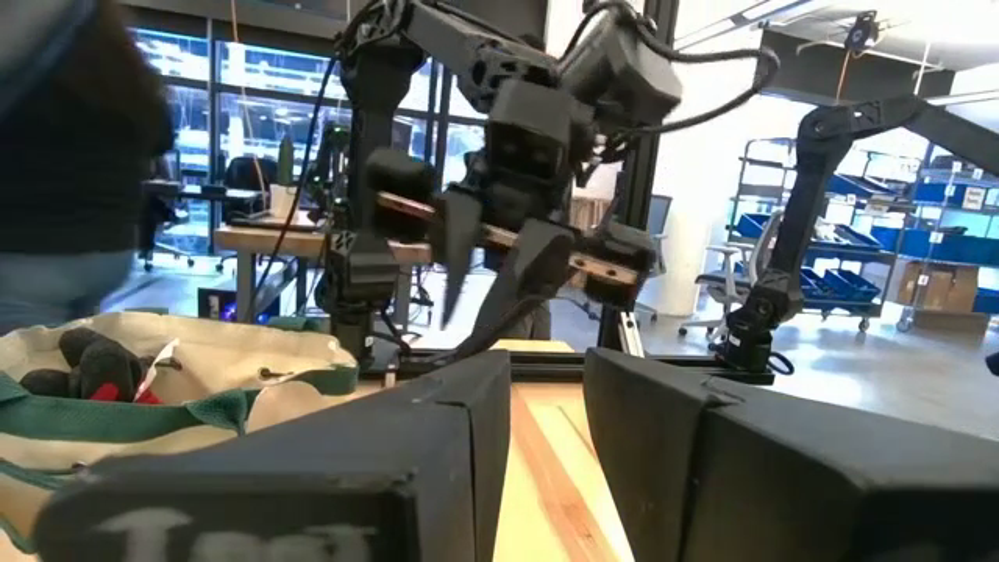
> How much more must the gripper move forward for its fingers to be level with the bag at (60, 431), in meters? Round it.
roughly 0.11 metres
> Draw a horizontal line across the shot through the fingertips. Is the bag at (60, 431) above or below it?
below
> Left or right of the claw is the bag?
left
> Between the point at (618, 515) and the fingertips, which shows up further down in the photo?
the point at (618, 515)
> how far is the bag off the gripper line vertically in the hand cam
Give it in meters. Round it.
down: 0.10 metres
